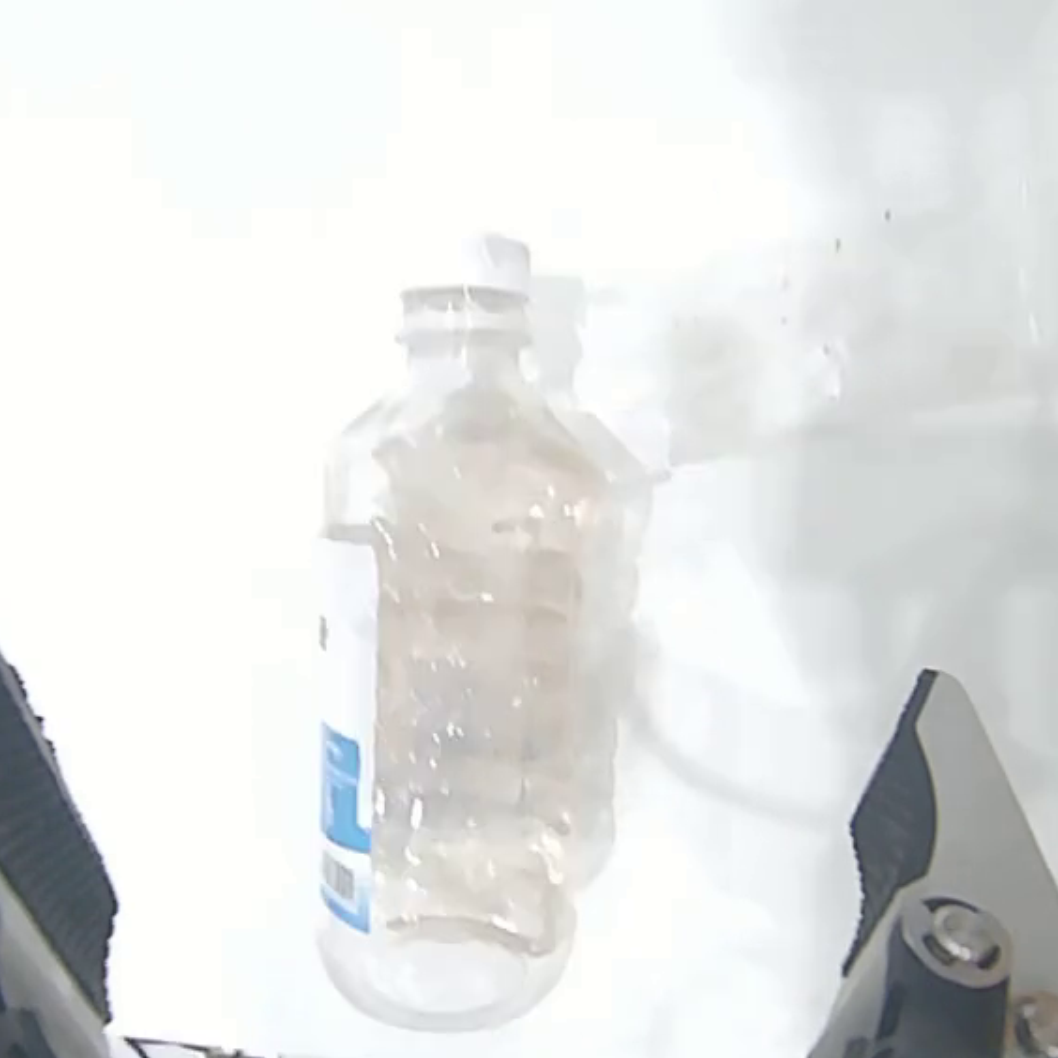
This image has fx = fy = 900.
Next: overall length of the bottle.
19.5 cm
